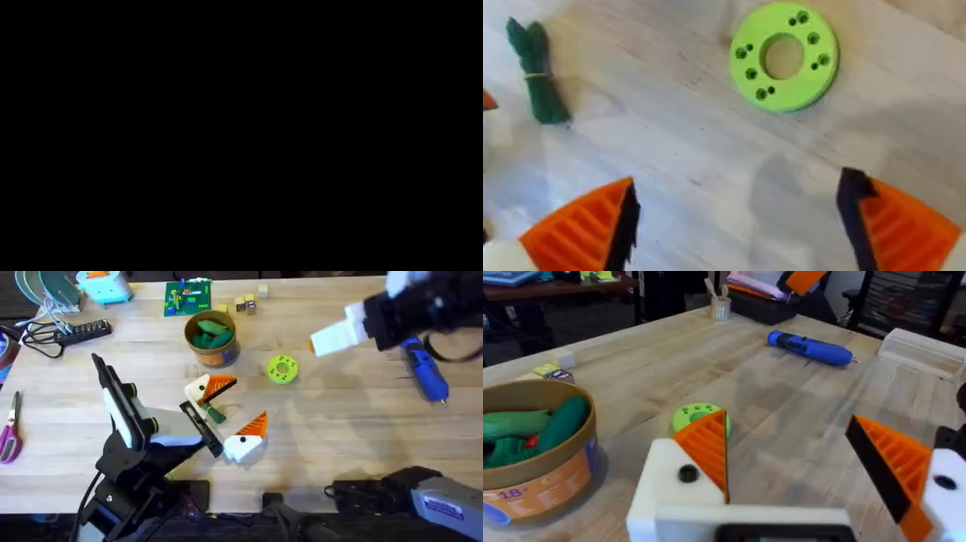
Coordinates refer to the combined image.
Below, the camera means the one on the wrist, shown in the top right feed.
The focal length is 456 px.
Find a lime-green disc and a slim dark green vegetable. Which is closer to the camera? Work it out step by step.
Lime-green disc: pixel (783, 55), depth ≈ 39.5 cm
Slim dark green vegetable: pixel (535, 70), depth ≈ 43.6 cm
Comparison: 39.5 < 43.6
Answer: lime-green disc
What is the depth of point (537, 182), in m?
0.48
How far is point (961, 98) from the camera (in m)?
0.37
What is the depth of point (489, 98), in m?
0.29
